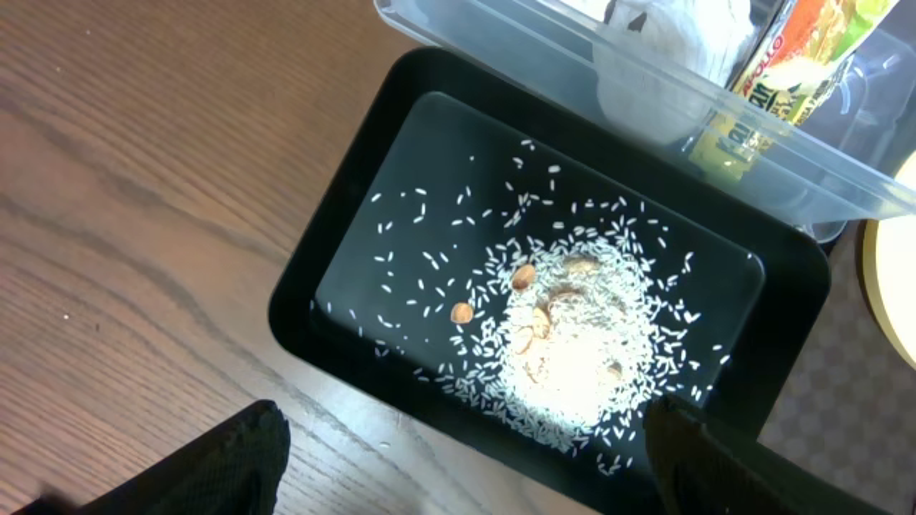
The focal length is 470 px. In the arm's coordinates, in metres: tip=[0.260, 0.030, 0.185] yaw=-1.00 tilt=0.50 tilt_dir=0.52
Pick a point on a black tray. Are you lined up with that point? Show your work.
Black tray: pixel (450, 115)
Spot straight below the gripper: (449, 326)
Gap right in the picture ≈ -0.002 m
Gap up in the picture ≈ 0.132 m
Picture right, in the arm's axes = (cos(yaw), sin(yaw)) = (cos(-1.00), sin(-1.00)) = (0.540, -0.841)
Picture up, in the arm's axes = (-sin(yaw), cos(yaw)) = (0.841, 0.540)
Move = gap right × picture right + gap up × picture up = -0.002 × (0.540, -0.841) + 0.132 × (0.841, 0.540) = (0.110, 0.073) m
New position = tip + move = (0.260, 0.030) + (0.110, 0.073) = (0.370, 0.103) m
Length of the move = √(0.110² + 0.073²) = 0.132 m
Lined up (within 0.02 m)? 0.132 ≥ 0.02, so no
